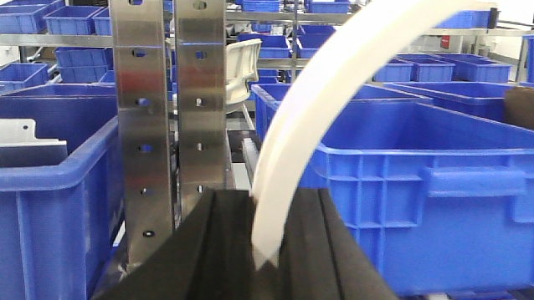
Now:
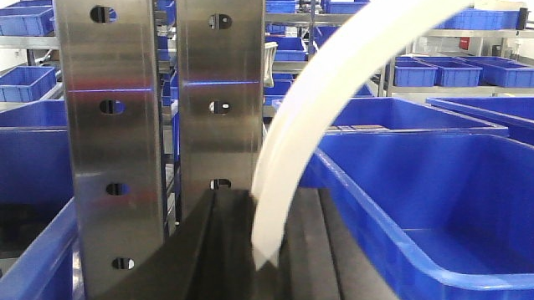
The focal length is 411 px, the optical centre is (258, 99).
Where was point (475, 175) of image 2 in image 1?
[406, 136]
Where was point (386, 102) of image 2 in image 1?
hidden
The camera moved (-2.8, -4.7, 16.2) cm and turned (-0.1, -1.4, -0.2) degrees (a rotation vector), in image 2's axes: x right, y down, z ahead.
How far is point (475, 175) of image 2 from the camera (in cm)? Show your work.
Match in image 1: (406, 136)
Lens distortion: small
Without the rotation = (406, 136) rotated by (0.1, 1.4, 0.2) degrees = (417, 136)
Disparity in x = 417 - 475 = -58 px
Pixels from centre = 417 - 258 = 159 px
Depth = (focal length * move right - pixels from centre * move ahead) / disparity = (411 * (-2.8) - 159 * 16.2) / (-58) = (-1150.8 - 2575.8) / (-58) = -3726.6 / (-58) = 64.3 cm
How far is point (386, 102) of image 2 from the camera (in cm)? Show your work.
Match in image 1: hidden, so can't triangulate
Estimated depth ~ 105.6 cm
